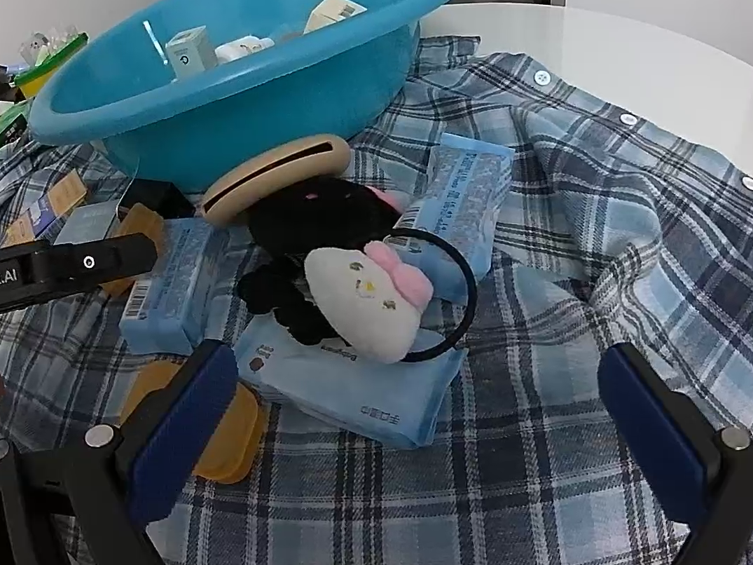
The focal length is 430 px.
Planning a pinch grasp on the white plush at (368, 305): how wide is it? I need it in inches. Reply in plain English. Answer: A grasp on the white plush at (368, 305) requires a jaw opening of about 1.0 inches.
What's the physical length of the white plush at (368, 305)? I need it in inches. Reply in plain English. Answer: Along its longest axis, the white plush at (368, 305) measures 1.8 inches.
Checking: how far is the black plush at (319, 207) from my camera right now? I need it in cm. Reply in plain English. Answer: The black plush at (319, 207) sits 18.1 centimetres from the camera.
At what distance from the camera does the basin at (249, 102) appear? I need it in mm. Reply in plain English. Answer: The basin at (249, 102) is at a depth of 194 millimetres.
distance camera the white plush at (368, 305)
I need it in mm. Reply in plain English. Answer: The distance between the lens and the white plush at (368, 305) is 134 millimetres.
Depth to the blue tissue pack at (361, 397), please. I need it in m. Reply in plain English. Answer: The camera sees the blue tissue pack at (361, 397) at a depth of 0.136 metres.
